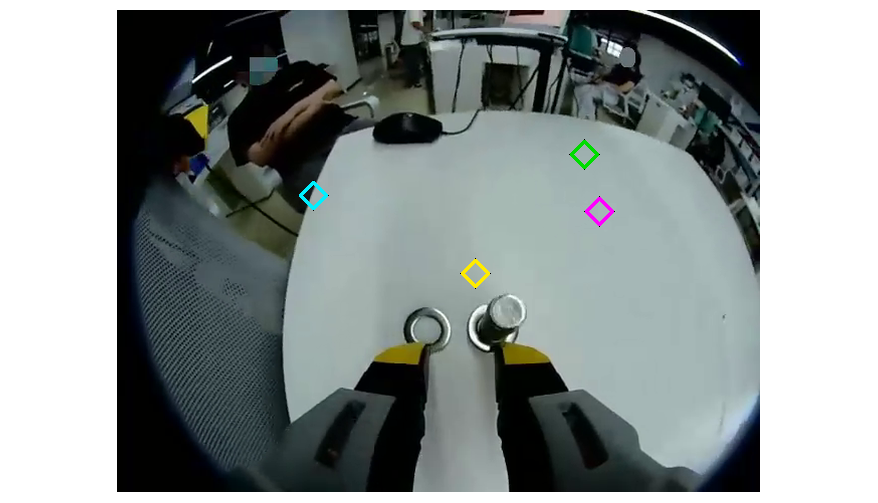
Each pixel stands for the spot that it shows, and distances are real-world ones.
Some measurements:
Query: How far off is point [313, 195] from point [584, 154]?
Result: approximately 41.8 centimetres
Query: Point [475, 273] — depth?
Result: approximately 17.9 centimetres
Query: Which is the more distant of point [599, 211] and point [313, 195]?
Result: point [313, 195]
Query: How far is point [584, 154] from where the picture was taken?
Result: approximately 27.0 centimetres
